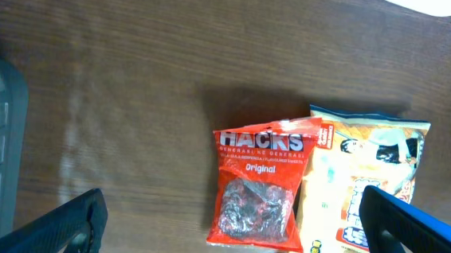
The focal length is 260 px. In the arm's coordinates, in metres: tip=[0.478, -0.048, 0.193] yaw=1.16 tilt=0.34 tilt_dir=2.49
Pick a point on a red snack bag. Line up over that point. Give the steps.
Red snack bag: pixel (264, 149)
Where the gripper would land: (219, 117)
Error right in the image ≈ 0.048 m
Error up in the image ≈ -0.029 m
Image right, in the arm's axes = (cos(yaw), sin(yaw)) = (cos(1.16), sin(1.16)) = (0.399, 0.917)
Image up, in the arm's axes = (-sin(yaw), cos(yaw)) = (-0.917, 0.399)
Move = error right * image right + error up * image up = 0.048 * (0.399, 0.917) + (-0.029) * (-0.917, 0.399) = (0.046, 0.032) m
New position = tip + move = (0.478, -0.048) + (0.046, 0.032) = (0.524, -0.016) m
Length of the move = sqrt(0.046^2 + 0.032^2) = 0.056 m
Lined up already (within 0.02 m)? 0.056 >= 0.02, so no
